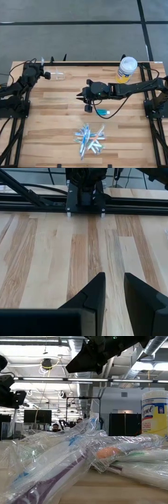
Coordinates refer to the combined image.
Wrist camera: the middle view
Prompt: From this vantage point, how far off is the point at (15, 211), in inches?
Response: 20 inches.

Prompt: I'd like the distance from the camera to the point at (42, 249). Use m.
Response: 0.39 meters.

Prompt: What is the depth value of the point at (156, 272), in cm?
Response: 35 centimeters.

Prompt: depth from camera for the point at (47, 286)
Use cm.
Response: 33 centimeters.

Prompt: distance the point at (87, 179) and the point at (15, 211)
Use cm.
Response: 25 centimeters.

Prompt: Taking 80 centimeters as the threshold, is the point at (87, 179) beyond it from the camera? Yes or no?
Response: No.

